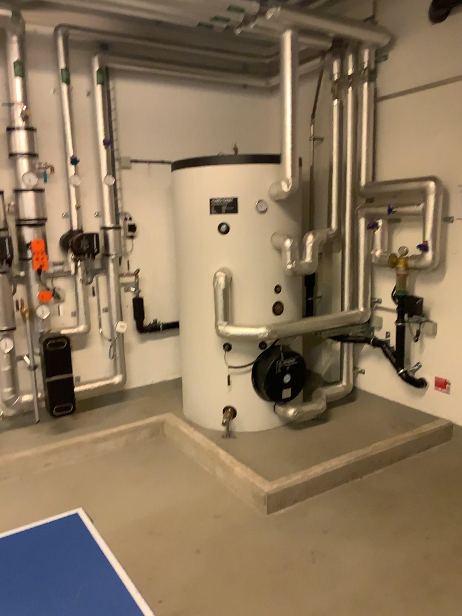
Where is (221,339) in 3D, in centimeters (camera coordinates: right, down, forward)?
(-6, 27, 364)

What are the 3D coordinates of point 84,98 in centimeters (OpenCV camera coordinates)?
(-111, -154, 390)

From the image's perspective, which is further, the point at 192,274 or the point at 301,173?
the point at 301,173

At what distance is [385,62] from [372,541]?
3145mm

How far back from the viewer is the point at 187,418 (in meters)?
3.93

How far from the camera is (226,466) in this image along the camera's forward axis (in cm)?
311

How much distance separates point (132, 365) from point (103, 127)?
6.47 feet

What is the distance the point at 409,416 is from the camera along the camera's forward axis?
150 inches

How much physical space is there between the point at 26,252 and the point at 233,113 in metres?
2.21

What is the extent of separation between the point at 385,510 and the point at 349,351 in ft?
5.17

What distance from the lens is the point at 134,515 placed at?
9.00 ft

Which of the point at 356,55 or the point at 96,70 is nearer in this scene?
the point at 356,55

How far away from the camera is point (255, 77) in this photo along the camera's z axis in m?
4.72

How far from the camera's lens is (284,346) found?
387 centimetres

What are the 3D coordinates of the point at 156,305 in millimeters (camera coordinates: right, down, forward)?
(-651, 39, 4523)

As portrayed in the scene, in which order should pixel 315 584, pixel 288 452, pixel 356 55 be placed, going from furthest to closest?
pixel 356 55 > pixel 288 452 > pixel 315 584

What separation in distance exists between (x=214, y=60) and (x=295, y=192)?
134 cm

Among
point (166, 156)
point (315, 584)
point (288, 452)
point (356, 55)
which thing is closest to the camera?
point (315, 584)

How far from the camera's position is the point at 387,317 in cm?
393

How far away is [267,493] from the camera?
2758mm

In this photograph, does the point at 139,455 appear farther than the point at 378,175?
No

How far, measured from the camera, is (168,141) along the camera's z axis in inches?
170

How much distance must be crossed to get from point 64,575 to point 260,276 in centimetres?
258
